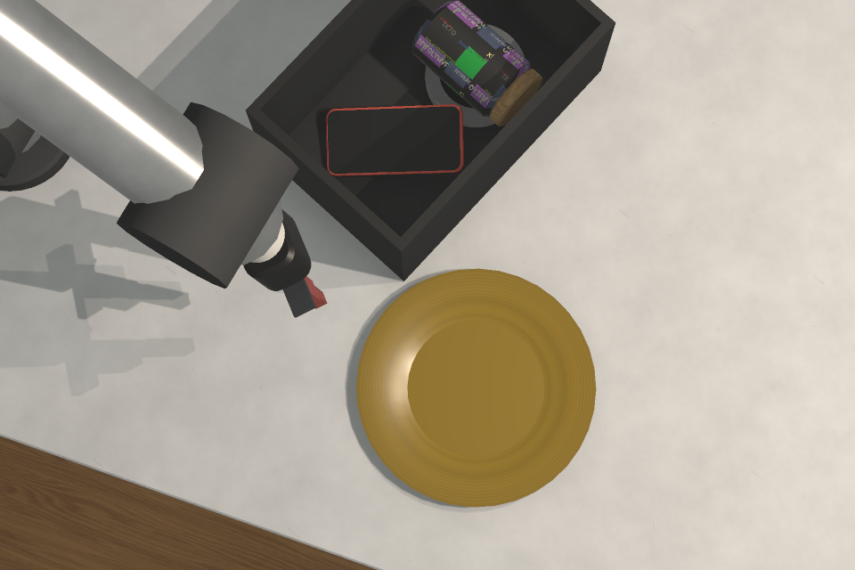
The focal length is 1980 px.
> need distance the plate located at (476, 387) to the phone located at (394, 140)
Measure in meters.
Approximately 0.26 m
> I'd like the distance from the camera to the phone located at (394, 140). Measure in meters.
Approximately 2.00 m
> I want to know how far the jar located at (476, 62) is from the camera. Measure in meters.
Approximately 1.95 m
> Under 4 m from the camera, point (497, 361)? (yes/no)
Yes
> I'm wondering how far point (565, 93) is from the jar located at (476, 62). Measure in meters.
Approximately 0.10 m
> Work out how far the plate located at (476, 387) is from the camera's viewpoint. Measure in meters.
Approximately 1.99 m
